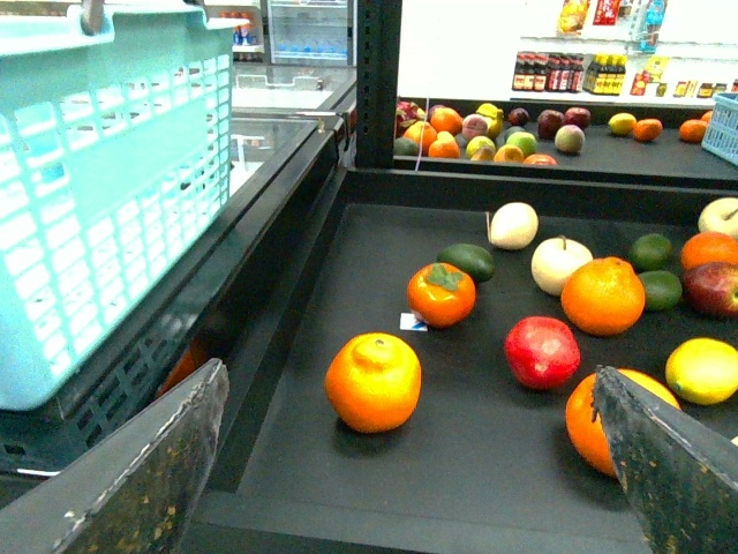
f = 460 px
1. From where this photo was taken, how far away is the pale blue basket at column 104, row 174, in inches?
11 inches
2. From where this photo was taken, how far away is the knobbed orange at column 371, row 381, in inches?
18 inches
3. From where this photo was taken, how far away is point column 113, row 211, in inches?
12 inches
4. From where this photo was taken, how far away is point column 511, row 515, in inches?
16 inches
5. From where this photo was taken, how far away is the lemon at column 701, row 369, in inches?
20 inches
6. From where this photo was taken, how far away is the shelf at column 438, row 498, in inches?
17 inches
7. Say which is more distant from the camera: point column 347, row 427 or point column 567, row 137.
Point column 567, row 137
